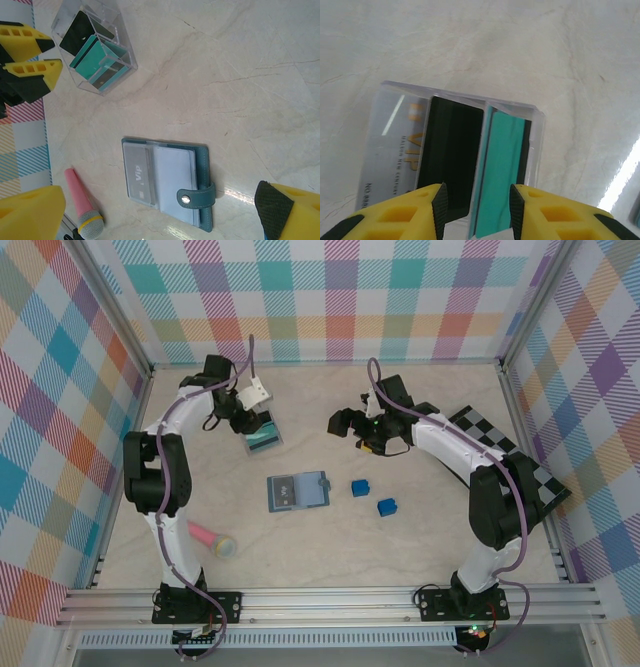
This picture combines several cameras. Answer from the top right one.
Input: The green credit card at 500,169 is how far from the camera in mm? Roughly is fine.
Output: approximately 139 millimetres
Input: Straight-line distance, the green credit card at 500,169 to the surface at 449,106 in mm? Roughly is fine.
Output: approximately 57 millimetres
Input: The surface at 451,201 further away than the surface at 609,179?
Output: no
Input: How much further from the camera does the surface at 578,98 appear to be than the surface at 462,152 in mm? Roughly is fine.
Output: approximately 41 millimetres
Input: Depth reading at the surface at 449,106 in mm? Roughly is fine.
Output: approximately 126 millimetres
